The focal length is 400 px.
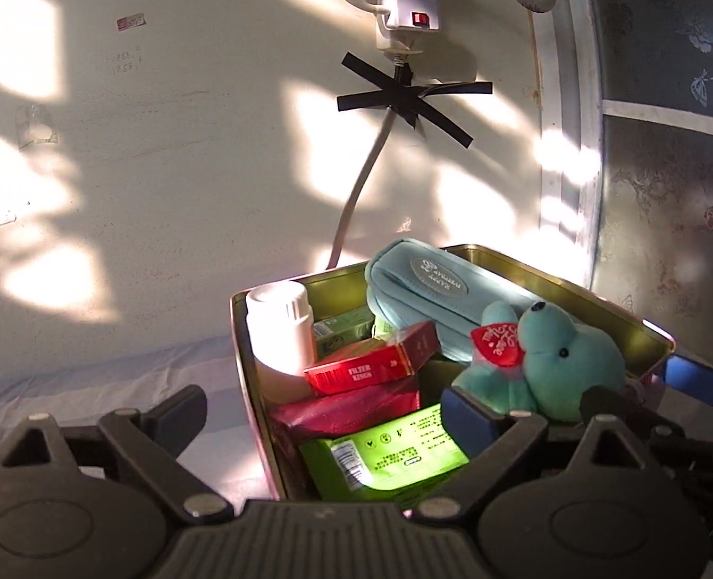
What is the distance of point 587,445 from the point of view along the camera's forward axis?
2.93 inches

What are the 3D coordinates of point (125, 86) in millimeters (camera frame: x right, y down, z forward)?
(-237, -216, 325)

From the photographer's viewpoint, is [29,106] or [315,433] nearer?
[315,433]

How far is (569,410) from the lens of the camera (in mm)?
192

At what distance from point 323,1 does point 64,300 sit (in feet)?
1.516

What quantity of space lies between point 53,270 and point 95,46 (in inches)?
10.20

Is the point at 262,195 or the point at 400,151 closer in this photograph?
the point at 262,195

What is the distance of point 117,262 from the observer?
1.279 ft

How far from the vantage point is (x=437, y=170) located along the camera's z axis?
19.66 inches

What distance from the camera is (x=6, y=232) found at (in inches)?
12.56

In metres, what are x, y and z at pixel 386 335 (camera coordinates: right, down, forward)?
(0.023, 0.034, 0.293)

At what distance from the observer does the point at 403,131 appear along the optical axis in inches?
18.16

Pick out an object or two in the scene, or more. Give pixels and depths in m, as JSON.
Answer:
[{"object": "pale striped cloth", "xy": [39, 382], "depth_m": 0.364}, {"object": "green packet", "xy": [385, 448], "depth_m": 0.213}, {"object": "teal plush bear", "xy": [564, 366], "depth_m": 0.199}, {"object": "open tin box", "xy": [508, 267], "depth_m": 0.428}, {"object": "light blue pouch", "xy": [437, 291], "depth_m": 0.320}, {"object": "white bottle", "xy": [281, 337], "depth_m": 0.279}]

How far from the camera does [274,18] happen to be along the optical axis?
0.356 metres

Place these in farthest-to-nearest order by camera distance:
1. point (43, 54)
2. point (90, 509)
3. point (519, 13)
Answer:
point (519, 13)
point (43, 54)
point (90, 509)

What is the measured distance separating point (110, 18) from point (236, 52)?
151 mm

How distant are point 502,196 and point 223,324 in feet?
1.415

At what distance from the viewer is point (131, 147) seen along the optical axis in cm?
35.2
